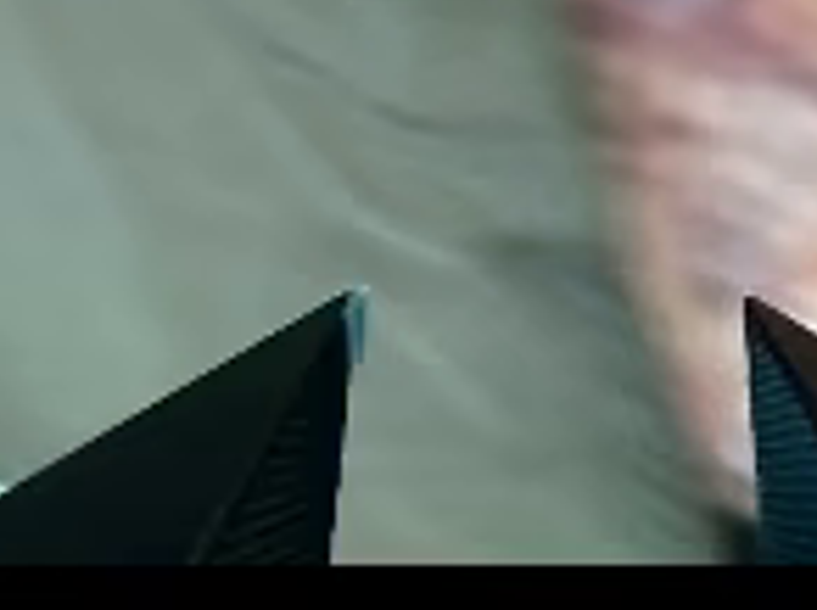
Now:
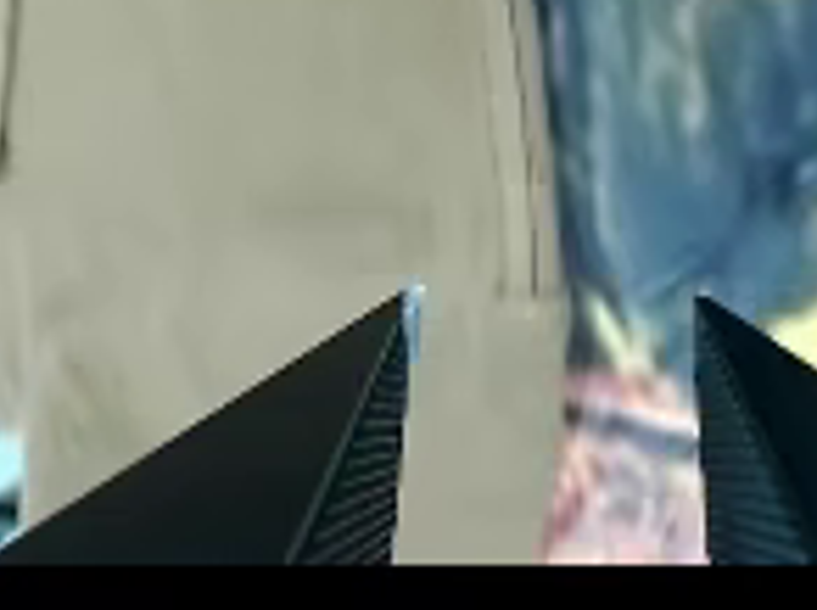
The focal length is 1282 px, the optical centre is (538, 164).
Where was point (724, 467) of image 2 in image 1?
on the gripper
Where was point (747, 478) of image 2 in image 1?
on the gripper
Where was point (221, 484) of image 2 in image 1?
on the gripper
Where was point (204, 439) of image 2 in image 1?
on the gripper
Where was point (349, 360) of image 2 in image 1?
on the gripper
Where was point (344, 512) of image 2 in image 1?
on the gripper
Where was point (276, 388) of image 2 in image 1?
on the gripper
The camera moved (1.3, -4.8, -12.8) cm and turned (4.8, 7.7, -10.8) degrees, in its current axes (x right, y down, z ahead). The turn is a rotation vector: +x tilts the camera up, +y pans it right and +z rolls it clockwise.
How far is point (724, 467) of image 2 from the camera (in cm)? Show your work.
Same point in image 1: it moves with the camera, so can't triangulate
Depth by eye ≈ 17.8 cm
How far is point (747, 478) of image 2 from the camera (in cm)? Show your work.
Same point in image 1: it moves with the camera, so can't triangulate
Depth by eye ≈ 16.6 cm
